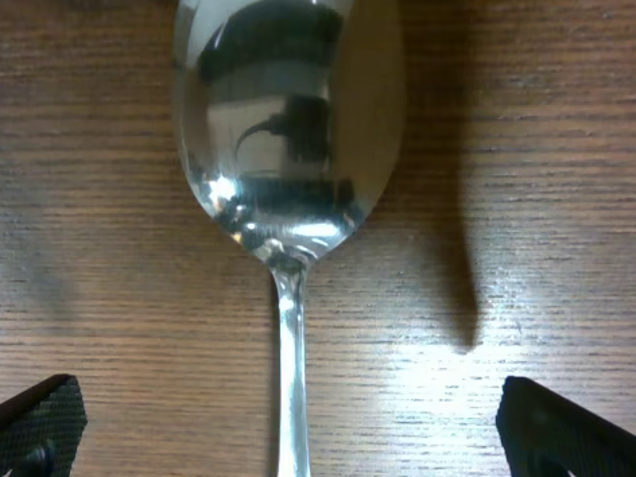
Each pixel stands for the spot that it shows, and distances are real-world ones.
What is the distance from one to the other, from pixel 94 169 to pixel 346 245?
0.190 ft

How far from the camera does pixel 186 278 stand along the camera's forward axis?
102 millimetres

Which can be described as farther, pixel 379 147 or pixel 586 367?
pixel 586 367

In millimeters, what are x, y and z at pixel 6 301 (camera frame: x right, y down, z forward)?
(-79, 16, 104)

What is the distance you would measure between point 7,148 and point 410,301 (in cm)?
9.7

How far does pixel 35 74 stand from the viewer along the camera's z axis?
0.274 feet

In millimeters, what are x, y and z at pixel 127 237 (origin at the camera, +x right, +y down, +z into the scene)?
(-44, 0, 98)

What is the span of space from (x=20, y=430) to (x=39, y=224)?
0.05 meters

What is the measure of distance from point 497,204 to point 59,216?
0.10 metres

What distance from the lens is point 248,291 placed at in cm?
10.4

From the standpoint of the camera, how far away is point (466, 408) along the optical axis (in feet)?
0.39

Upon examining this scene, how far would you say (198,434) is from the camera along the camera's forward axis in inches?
4.81

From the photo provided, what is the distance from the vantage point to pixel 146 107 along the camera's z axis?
0.09 m

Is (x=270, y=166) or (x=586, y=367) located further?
(x=586, y=367)

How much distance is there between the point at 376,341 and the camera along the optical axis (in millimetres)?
110

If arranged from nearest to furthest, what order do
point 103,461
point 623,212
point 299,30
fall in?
point 299,30
point 623,212
point 103,461

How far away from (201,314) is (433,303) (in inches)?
2.20

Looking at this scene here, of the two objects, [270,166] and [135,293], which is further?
[135,293]

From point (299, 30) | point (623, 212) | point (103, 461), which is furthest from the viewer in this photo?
point (103, 461)

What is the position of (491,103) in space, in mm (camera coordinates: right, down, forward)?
(34, -26, 88)

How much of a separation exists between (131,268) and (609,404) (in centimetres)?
12.6

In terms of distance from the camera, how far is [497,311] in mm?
107

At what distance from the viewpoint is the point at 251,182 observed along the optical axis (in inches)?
3.10
